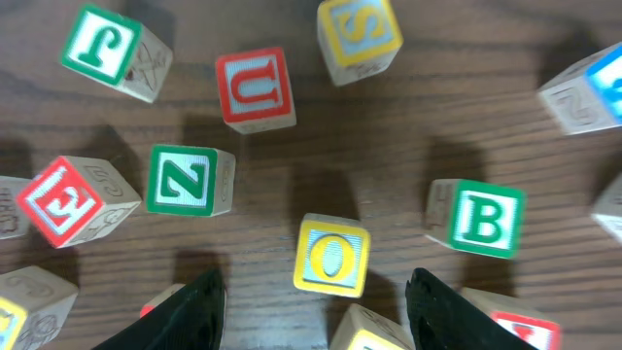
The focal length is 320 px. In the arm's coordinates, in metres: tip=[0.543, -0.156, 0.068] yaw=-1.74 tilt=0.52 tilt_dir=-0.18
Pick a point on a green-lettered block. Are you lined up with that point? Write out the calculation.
Green-lettered block: at (190, 170)
Where the gripper would land: (310, 261)
Offset right in the image ≈ -0.051 m
Offset up in the image ≈ 0.037 m
Image right, in the arm's axes = (cos(yaw), sin(yaw)) = (cos(-1.74), sin(-1.74)) = (-0.168, -0.986)
Image up, in the arm's axes = (-sin(yaw), cos(yaw)) = (0.986, -0.168)
Move = offset right × image right + offset up × image up = -0.051 × (-0.168, -0.986) + 0.037 × (0.986, -0.168) = (0.045, 0.044) m
Target = tip + move = (0.543, -0.156) + (0.045, 0.044) = (0.588, -0.112) m
Length of the move = √(0.045² + 0.044²) = 0.063 m
Lined up (within 0.02 m)? 0.063 ≥ 0.02, so no
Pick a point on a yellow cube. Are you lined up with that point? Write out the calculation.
Yellow cube: at (333, 239)
Where the gripper would land: (310, 261)
Offset right in the image ≈ 0.010 m
Offset up in the image ≈ 0.009 m
Image right, in the arm's axes = (cos(yaw), sin(yaw)) = (cos(-1.74), sin(-1.74)) = (-0.168, -0.986)
Image up, in the arm's axes = (-sin(yaw), cos(yaw)) = (0.986, -0.168)
Move = offset right × image right + offset up × image up = 0.010 × (-0.168, -0.986) + 0.009 × (0.986, -0.168) = (0.007, -0.011) m
Target = tip + move = (0.543, -0.156) + (0.007, -0.011) = (0.550, -0.167) m
Length of the move = √(0.007² + (-0.011)²) = 0.013 m
Lined up (within 0.02 m)? 0.013 < 0.02, so yes
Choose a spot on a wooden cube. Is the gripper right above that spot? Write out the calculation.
Wooden cube: at (79, 199)
Where the gripper would land: (310, 261)
Offset right in the image ≈ -0.099 m
Offset up in the image ≈ 0.024 m
Image right, in the arm's axes = (cos(yaw), sin(yaw)) = (cos(-1.74), sin(-1.74)) = (-0.168, -0.986)
Image up, in the arm's axes = (-sin(yaw), cos(yaw)) = (0.986, -0.168)
Move = offset right × image right + offset up × image up = -0.099 × (-0.168, -0.986) + 0.024 × (0.986, -0.168) = (0.040, 0.094) m
Target = tip + move = (0.543, -0.156) + (0.040, 0.094) = (0.583, -0.062) m
Length of the move = √(0.040² + 0.094²) = 0.102 m
Lined up (within 0.02 m)? 0.102 ≥ 0.02, so no
